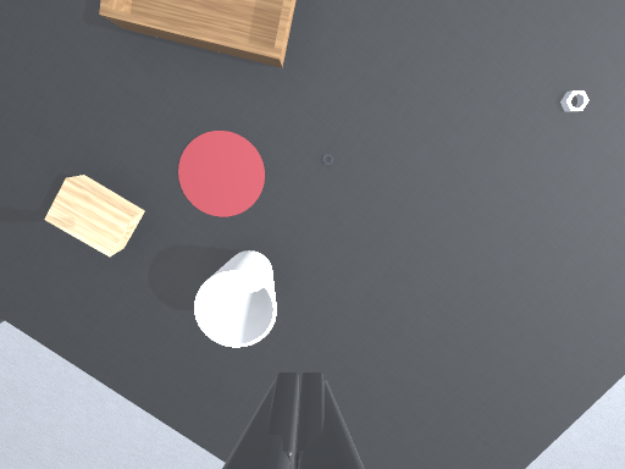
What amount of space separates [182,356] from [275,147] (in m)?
0.252

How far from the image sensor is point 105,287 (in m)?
0.452

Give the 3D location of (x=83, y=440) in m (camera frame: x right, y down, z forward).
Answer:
(-0.833, 0.749, 1.542)

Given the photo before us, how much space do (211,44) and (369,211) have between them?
0.708 feet

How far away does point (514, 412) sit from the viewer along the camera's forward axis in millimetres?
499

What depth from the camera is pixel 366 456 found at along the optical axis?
1.666 feet

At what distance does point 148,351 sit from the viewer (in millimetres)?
470

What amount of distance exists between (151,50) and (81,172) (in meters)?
0.140

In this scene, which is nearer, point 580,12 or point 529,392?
point 580,12

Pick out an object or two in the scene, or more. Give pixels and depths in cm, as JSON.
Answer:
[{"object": "coaster", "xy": [221, 174], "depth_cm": 42.4}, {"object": "cup", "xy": [238, 301], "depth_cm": 43.1}, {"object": "block", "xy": [94, 214], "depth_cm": 40.0}, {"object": "nut", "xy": [580, 100], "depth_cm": 41.5}]

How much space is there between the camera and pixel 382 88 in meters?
0.413

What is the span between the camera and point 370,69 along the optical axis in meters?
0.408

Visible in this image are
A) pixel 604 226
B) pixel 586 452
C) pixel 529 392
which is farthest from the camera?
pixel 586 452

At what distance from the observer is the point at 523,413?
499 mm

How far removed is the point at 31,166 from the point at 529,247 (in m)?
0.519

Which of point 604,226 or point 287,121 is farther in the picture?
point 604,226

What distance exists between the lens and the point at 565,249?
454 mm

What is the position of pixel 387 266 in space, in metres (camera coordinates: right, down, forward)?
(0.080, 0.035, 0.454)
